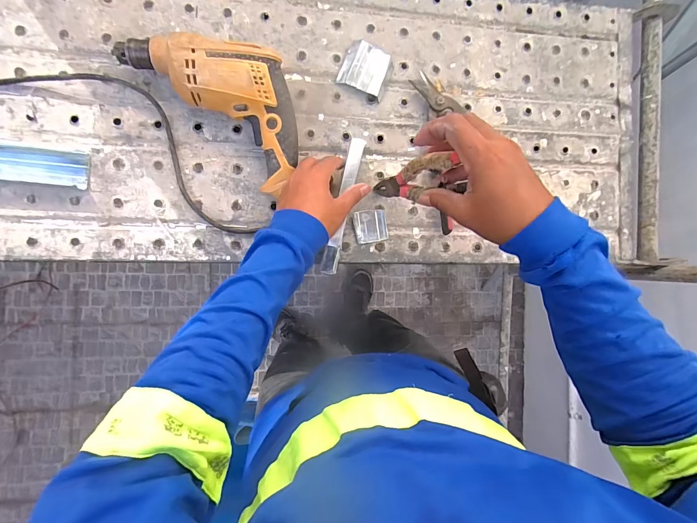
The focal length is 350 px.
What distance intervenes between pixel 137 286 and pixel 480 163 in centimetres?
138.3

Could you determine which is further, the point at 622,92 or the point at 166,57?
the point at 622,92

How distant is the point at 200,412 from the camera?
262 mm

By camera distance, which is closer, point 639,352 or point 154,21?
point 639,352

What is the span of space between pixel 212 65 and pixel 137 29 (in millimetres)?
153

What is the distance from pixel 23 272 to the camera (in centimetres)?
128.1

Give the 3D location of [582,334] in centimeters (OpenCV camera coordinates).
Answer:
(18.7, 5.8, 27.6)

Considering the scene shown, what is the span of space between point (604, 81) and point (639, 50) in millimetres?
114

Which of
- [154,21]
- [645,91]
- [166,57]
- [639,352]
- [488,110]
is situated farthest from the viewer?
[645,91]

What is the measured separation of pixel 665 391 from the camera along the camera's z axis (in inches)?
10.37

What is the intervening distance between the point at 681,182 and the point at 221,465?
127.9 centimetres

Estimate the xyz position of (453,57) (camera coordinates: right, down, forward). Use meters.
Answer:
(0.159, -0.310, 0.525)

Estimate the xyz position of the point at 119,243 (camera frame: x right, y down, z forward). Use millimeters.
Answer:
(-301, -24, 455)

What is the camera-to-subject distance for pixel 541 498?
0.658 ft

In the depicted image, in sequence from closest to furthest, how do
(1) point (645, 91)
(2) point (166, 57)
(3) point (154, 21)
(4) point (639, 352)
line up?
(4) point (639, 352)
(2) point (166, 57)
(3) point (154, 21)
(1) point (645, 91)

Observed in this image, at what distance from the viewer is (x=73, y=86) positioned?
0.445 m

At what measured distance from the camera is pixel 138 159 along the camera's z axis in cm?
45.5

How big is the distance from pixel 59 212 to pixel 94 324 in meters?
1.070

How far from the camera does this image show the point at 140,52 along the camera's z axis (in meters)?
0.417

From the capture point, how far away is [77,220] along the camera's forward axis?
1.471ft

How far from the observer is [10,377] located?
126.7 cm

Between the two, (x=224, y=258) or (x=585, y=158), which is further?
(x=585, y=158)

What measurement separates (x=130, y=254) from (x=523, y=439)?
168.1cm
